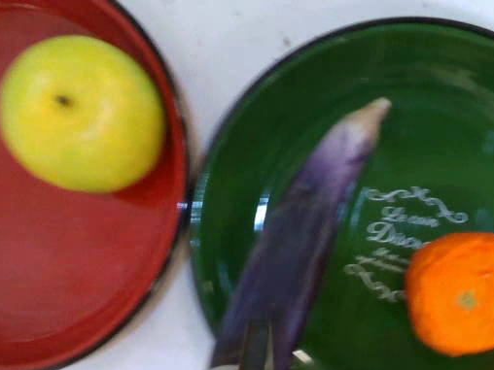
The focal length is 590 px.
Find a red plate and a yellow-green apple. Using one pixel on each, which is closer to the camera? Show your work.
Red plate: at (68, 282), depth ≈ 37.5 cm
Yellow-green apple: at (80, 111), depth ≈ 30.3 cm
Depths: 30.3 < 37.5
Closer to the camera: yellow-green apple
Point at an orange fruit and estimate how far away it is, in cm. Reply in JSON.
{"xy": [468, 294], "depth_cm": 27.2}
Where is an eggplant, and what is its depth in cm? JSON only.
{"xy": [300, 252], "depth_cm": 28.9}
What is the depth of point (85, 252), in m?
0.37
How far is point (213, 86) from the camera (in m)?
0.36
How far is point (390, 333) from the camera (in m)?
0.33
